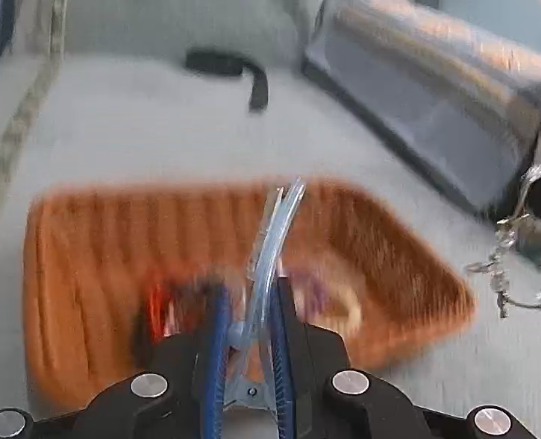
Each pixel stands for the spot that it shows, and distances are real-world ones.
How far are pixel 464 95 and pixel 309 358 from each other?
69.5 centimetres

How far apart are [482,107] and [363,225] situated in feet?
1.248

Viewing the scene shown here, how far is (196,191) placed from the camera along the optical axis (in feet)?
1.186

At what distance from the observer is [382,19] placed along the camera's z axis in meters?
0.932

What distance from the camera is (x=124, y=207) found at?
1.112 feet

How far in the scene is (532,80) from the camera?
0.607 m

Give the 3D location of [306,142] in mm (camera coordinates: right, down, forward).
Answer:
(55, -117, 694)

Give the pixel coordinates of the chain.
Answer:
(514, 268)

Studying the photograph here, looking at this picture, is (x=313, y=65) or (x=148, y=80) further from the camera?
(x=313, y=65)

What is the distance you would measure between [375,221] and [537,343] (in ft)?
0.678

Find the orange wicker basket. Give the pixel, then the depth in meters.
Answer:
(74, 279), 0.319 meters

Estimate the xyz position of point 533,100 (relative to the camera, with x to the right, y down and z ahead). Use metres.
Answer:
(0.388, -0.167, 0.579)

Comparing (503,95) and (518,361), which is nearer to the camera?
(518,361)

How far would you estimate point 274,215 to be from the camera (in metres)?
0.143

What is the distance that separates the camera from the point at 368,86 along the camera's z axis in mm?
902

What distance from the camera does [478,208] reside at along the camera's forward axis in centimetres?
61.1

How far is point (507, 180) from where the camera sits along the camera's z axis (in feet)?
1.906

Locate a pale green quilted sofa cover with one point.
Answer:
(133, 123)

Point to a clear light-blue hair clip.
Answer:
(269,242)

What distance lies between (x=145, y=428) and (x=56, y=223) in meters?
0.276

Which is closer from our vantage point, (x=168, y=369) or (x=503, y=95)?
(x=168, y=369)

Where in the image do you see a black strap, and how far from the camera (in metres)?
[230, 67], 0.990 metres
